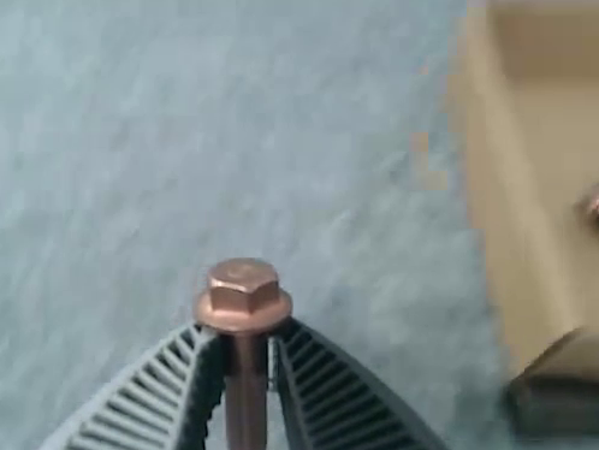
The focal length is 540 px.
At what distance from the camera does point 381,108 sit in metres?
0.286

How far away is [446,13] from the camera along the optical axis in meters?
0.333

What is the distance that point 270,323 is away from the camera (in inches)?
4.54

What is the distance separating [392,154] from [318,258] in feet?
0.231

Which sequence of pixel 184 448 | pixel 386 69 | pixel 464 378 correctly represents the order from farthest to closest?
pixel 386 69 → pixel 464 378 → pixel 184 448

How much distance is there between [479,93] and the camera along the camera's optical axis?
0.250 metres

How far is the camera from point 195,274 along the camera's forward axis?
8.98 inches

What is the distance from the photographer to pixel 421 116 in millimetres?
284

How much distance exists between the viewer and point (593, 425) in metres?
0.190

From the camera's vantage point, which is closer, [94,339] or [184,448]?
[184,448]

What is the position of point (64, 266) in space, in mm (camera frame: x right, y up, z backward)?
(-100, -18, -229)

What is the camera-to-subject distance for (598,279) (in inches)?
9.28

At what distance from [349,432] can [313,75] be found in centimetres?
23.6

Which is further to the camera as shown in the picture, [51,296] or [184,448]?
[51,296]

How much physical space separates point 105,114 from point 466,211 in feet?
0.597

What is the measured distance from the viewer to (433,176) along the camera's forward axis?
262mm

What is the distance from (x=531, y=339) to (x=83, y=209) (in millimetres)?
193

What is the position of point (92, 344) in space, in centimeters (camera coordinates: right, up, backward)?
(-8.1, -4.7, -21.0)

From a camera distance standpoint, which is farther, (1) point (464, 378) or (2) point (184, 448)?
(1) point (464, 378)

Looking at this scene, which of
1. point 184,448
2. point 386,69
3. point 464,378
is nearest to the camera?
point 184,448

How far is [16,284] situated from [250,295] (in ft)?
0.504

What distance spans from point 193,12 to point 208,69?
0.155 ft

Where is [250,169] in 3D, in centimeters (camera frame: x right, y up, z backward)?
(-2.3, 2.7, -25.9)
